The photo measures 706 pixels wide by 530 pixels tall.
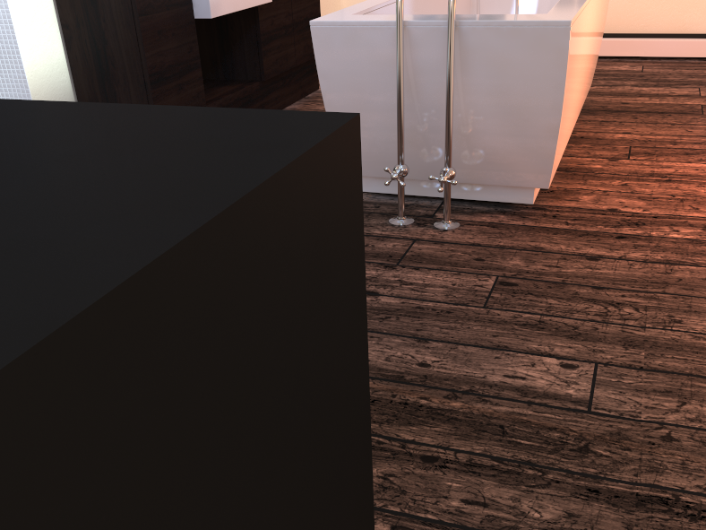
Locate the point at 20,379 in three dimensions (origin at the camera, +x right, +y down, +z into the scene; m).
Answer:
(-0.17, 0.06, 0.40)

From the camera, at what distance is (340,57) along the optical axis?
260 centimetres

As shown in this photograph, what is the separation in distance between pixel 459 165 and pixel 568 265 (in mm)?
582

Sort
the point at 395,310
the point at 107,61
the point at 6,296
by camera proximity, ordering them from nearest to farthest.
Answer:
the point at 6,296 → the point at 395,310 → the point at 107,61

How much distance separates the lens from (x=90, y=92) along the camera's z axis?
3223 mm

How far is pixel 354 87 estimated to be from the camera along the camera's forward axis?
265 cm

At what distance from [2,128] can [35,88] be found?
94.8 inches

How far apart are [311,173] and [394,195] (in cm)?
225

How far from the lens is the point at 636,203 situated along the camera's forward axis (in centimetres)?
282

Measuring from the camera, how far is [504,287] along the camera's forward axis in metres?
2.23

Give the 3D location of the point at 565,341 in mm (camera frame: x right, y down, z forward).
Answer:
(519, 186, 1951)

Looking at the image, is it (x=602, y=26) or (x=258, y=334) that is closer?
(x=258, y=334)

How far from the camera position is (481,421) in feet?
5.44

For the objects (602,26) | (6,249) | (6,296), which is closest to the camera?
(6,296)

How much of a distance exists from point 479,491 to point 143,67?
2.27m

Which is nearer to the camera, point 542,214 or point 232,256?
point 232,256

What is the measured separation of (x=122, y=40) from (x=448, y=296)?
1736 mm

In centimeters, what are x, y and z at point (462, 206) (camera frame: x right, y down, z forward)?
(39, -21, 285)

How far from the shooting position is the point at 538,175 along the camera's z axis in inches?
105

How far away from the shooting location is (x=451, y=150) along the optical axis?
2.55 metres

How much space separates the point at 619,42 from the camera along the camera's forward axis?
5276 millimetres

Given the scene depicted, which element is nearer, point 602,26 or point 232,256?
point 232,256

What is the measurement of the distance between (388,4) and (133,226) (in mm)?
2636
